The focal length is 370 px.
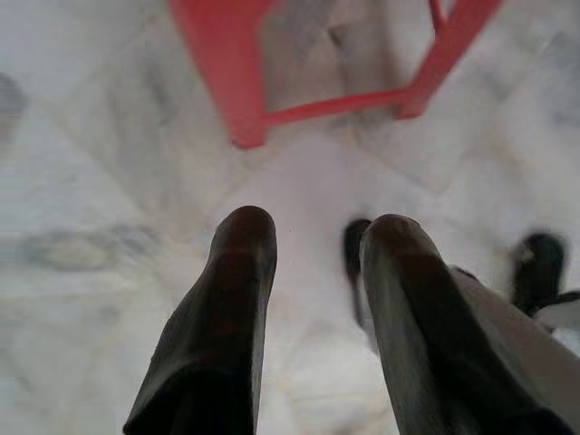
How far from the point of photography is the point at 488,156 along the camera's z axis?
62.5 cm

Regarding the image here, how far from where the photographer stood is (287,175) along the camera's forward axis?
637 mm

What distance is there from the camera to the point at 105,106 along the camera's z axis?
0.654 meters

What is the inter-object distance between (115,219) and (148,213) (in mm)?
61

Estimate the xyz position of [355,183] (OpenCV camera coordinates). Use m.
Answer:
(0.110, -0.058, 0.634)

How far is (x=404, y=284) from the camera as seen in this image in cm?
7.1

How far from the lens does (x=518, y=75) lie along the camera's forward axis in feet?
2.034

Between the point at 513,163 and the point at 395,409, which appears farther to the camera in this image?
the point at 513,163

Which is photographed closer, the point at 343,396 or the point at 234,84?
the point at 234,84

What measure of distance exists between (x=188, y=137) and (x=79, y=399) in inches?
20.39

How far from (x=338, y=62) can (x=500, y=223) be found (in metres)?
0.391

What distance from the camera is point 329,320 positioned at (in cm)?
64.3

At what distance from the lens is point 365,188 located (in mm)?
634

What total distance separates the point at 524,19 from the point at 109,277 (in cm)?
84.3

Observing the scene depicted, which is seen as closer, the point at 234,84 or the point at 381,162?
the point at 234,84

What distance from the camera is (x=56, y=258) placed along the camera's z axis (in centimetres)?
66.2

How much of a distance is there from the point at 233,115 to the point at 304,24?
0.269 metres

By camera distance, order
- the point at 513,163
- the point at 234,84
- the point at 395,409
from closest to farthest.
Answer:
the point at 395,409
the point at 234,84
the point at 513,163

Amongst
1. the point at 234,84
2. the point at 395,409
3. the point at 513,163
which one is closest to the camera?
the point at 395,409

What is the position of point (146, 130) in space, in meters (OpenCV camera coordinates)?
(-0.256, -0.152, 0.648)

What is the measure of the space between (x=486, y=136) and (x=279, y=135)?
1.154 feet

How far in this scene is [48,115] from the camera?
663 mm

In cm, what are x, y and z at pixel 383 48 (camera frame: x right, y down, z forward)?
(15.6, -28.6, 62.3)
